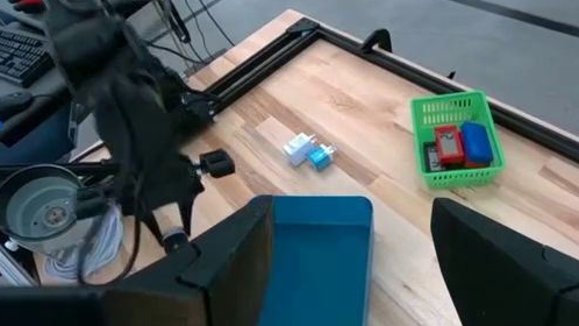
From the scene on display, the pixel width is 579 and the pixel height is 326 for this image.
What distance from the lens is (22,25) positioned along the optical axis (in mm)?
1162

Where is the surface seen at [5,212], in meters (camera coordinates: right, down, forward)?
(-0.406, 0.070, 0.573)

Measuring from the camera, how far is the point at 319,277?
0.532 m

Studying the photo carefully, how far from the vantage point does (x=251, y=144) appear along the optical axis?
0.734 meters

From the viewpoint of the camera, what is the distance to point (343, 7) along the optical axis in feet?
8.406

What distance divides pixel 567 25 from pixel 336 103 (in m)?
1.886

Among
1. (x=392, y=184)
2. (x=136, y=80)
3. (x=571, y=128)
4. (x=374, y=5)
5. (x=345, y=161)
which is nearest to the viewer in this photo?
(x=136, y=80)

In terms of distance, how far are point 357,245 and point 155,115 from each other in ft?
1.081

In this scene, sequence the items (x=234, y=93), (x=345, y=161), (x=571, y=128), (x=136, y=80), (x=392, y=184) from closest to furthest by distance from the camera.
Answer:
(x=136, y=80)
(x=392, y=184)
(x=345, y=161)
(x=234, y=93)
(x=571, y=128)

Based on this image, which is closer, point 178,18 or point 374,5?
point 178,18

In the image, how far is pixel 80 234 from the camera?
25.00 inches

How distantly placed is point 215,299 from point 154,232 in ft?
1.480

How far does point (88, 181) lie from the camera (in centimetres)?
75.9

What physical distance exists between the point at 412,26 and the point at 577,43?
871mm

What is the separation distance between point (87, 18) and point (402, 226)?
462 millimetres

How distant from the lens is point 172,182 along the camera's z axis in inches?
15.87

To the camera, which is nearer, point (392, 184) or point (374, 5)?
point (392, 184)

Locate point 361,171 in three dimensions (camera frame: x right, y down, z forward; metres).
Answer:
(0.119, 0.014, 0.619)

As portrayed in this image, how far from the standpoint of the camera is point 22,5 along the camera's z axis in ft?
3.584

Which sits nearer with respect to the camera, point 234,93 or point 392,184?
point 392,184

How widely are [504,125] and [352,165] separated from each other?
0.830ft

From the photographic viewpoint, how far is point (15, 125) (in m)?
0.934

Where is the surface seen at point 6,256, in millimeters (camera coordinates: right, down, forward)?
(-470, 155, 670)
